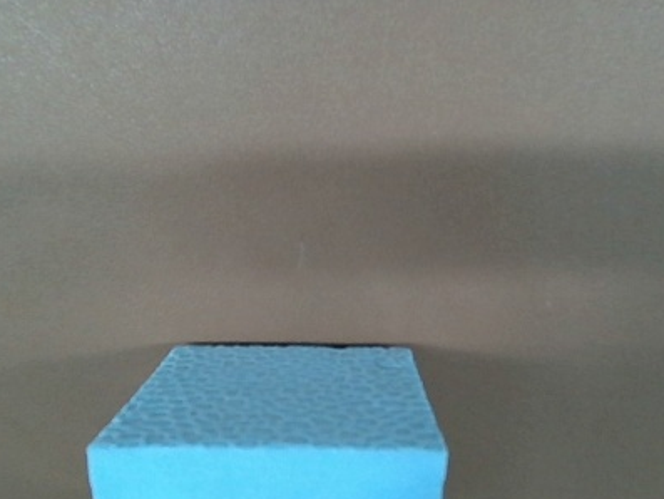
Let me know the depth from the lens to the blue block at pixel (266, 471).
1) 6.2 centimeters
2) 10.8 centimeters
2
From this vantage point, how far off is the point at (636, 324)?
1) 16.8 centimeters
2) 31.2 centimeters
1
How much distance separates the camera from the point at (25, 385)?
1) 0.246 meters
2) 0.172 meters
2
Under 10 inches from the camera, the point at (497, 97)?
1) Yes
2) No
1
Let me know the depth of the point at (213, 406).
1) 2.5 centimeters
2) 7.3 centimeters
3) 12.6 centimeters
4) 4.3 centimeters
3
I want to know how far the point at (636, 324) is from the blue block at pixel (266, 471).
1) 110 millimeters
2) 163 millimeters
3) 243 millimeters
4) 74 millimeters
1
